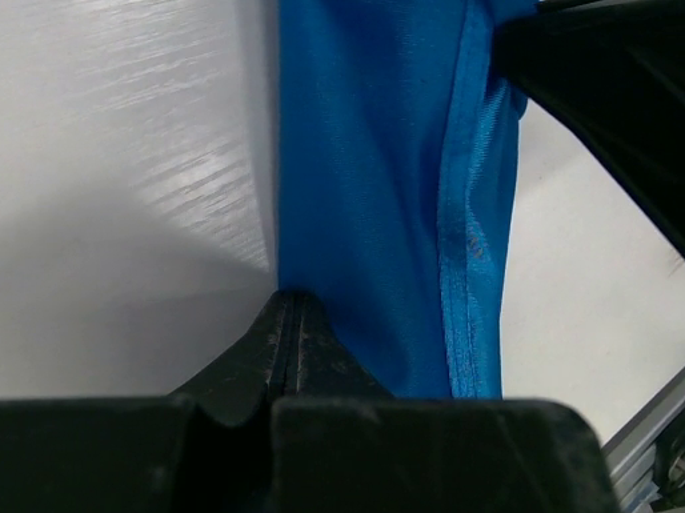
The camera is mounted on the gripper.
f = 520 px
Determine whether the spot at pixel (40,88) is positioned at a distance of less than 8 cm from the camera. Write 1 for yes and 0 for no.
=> 0
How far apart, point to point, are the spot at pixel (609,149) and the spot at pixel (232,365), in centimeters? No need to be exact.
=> ~10 cm.
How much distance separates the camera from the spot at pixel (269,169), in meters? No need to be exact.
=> ~0.13 m.
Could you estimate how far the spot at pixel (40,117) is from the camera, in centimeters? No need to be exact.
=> ~10 cm.
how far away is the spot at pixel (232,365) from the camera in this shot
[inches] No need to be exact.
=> ~4 in.
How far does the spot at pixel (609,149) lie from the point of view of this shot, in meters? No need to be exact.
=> ~0.12 m.
